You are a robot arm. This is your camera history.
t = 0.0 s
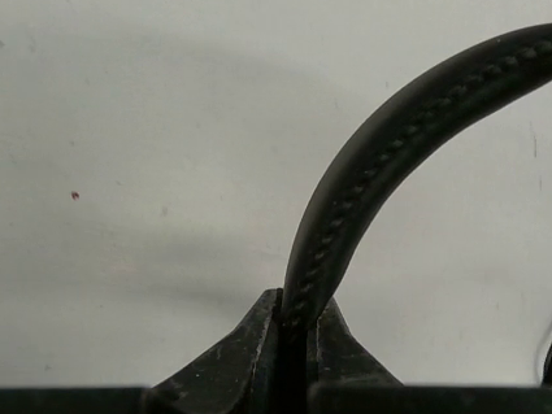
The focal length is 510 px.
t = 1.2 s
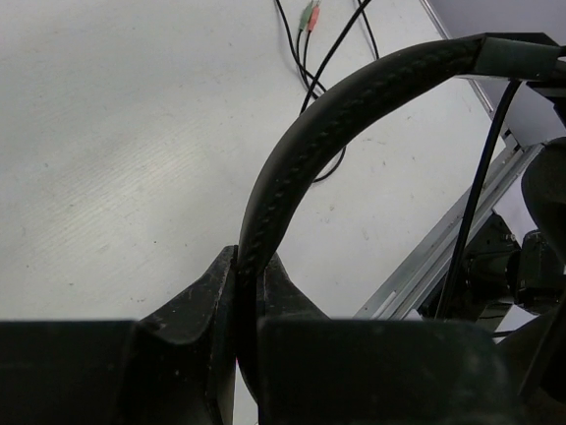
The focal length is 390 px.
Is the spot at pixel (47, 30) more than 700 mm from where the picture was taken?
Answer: Nope
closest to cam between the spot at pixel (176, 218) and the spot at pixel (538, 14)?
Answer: The spot at pixel (176, 218)
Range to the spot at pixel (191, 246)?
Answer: 352 mm
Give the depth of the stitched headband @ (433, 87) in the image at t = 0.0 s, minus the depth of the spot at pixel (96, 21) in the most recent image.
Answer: -242 mm
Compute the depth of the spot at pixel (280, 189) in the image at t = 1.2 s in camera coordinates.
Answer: 107 mm
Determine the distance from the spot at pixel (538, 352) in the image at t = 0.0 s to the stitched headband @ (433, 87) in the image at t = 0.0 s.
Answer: 409 mm
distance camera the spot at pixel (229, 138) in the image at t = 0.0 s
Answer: 363 mm
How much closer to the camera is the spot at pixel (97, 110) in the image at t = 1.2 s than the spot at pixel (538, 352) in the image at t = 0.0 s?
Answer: 92 mm
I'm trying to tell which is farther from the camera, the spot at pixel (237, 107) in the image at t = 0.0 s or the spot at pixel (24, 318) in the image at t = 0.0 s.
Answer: The spot at pixel (237, 107) in the image at t = 0.0 s
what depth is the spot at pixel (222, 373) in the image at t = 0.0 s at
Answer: 85 mm
